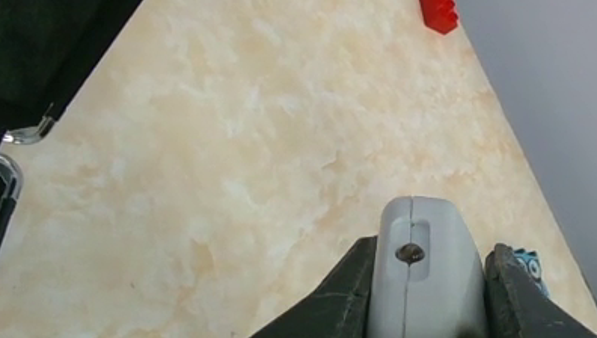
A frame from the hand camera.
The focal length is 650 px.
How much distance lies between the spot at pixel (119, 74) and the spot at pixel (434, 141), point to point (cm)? ~28.8 cm.
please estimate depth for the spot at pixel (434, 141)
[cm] ~57.9 cm.
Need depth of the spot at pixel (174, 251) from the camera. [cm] ~37.3 cm.
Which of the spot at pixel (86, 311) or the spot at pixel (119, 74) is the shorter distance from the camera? The spot at pixel (86, 311).
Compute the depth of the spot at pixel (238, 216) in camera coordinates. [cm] ~40.9 cm.
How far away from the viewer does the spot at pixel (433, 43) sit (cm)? ~64.3 cm.
